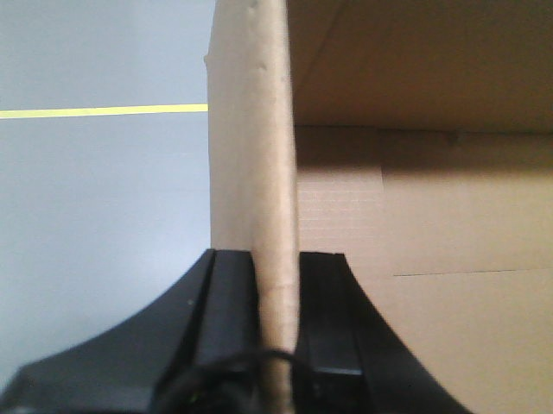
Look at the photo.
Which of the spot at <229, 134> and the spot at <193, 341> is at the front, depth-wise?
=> The spot at <193, 341>.
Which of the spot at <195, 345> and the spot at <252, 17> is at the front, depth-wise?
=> The spot at <195, 345>.
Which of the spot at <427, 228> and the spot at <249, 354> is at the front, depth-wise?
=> The spot at <249, 354>.
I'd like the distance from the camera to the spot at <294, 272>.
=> 0.088m.
